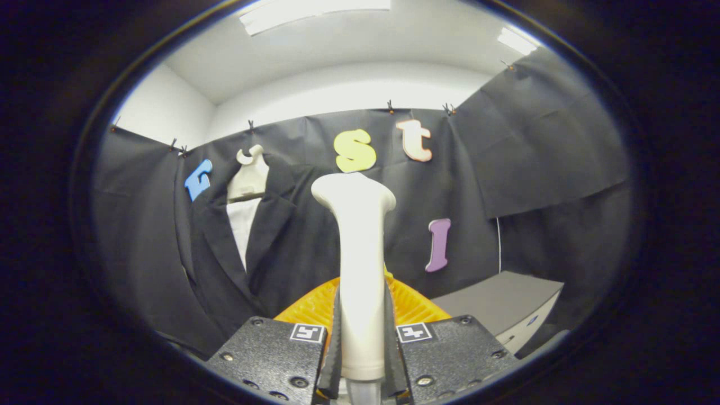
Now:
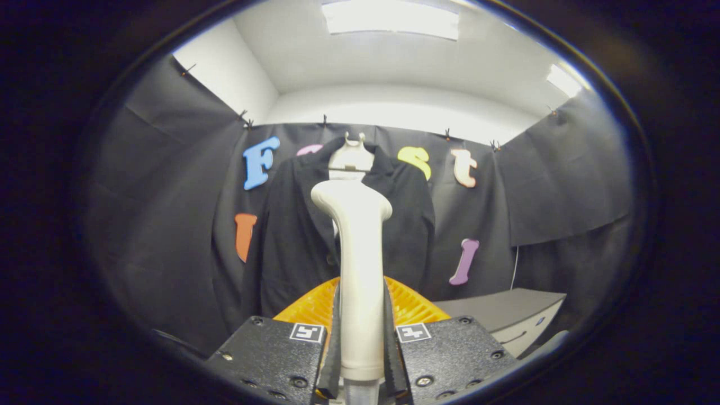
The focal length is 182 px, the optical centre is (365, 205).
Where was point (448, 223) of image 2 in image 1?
[409, 206]
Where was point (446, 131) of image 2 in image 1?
[388, 104]
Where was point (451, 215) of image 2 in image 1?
[410, 196]
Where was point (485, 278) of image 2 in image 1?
[465, 258]
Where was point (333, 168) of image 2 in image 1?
[232, 199]
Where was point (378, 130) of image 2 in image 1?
[308, 121]
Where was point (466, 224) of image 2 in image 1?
[430, 203]
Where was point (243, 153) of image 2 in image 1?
[184, 184]
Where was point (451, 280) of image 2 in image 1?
[427, 268]
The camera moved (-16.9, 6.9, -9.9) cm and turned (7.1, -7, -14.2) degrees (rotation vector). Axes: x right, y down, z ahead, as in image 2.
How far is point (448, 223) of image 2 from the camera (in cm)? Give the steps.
In image 1: (409, 206)
Lens distortion: too large to triangulate
Depth by eye ≈ 89.4 cm
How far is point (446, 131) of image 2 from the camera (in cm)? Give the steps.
In image 1: (388, 104)
Lens distortion: too large to triangulate
Depth by eye ≈ 111.1 cm
